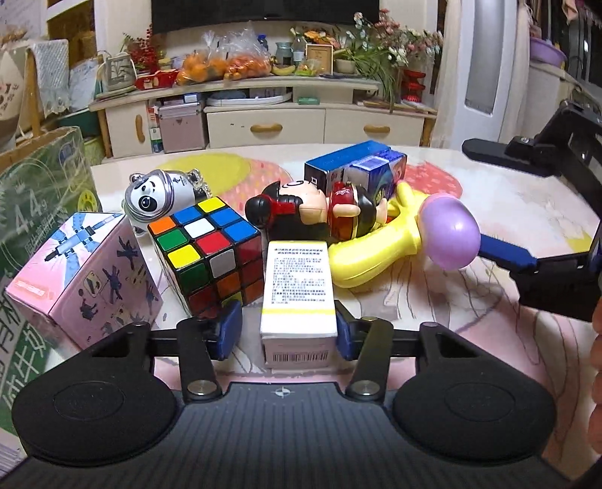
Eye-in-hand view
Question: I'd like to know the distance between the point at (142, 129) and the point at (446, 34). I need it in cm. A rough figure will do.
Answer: 162 cm.

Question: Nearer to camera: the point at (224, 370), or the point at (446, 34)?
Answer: The point at (224, 370).

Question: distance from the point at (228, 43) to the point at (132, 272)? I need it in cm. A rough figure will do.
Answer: 132 cm.

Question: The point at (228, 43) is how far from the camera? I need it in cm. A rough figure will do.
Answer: 105 cm.

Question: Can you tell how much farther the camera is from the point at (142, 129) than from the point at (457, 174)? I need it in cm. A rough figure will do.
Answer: 81 cm.

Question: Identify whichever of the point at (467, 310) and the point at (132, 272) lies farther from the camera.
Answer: The point at (467, 310).

